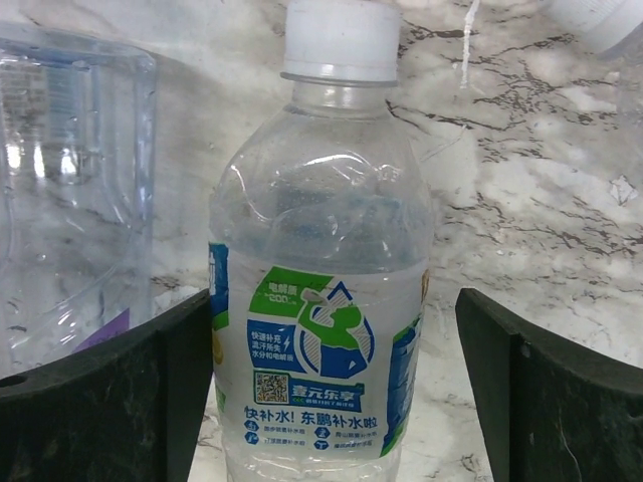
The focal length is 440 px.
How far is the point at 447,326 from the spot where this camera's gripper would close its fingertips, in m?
0.063

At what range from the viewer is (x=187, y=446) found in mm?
122

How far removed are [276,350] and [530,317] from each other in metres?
0.117

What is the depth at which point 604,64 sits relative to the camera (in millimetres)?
136

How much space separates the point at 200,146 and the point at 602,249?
160 millimetres

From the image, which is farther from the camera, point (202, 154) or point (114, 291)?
point (114, 291)

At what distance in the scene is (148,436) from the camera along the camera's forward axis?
0.099 meters

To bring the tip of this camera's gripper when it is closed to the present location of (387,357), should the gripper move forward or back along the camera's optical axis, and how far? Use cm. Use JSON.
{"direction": "back", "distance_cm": 3.0}

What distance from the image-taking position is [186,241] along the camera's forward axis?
7.26 inches

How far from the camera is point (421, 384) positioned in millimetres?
200

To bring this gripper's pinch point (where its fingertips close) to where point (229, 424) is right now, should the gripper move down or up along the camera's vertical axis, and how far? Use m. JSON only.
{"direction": "down", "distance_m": 0.035}

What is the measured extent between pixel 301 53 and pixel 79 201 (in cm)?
11.9

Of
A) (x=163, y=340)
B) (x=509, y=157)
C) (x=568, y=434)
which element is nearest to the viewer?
(x=568, y=434)

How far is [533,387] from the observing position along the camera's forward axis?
0.273 feet

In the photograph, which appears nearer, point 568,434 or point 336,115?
point 568,434

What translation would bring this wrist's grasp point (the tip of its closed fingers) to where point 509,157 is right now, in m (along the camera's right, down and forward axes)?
(0.062, -0.050, 0.003)

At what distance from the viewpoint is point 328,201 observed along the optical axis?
0.113 m

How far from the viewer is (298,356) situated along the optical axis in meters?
0.119

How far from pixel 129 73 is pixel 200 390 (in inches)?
4.41

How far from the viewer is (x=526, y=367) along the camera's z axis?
0.284 ft

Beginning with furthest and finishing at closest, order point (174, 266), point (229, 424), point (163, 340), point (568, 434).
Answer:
1. point (174, 266)
2. point (229, 424)
3. point (163, 340)
4. point (568, 434)

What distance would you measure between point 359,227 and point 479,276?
84mm

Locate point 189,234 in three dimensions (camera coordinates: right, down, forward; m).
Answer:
(-0.053, -0.003, 0.183)

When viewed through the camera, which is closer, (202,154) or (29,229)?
(202,154)

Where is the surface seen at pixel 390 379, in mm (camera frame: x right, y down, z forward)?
(20, 39, 122)

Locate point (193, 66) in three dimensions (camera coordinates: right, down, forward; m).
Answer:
(-0.044, -0.061, 0.155)

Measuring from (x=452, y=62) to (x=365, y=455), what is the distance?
0.422ft
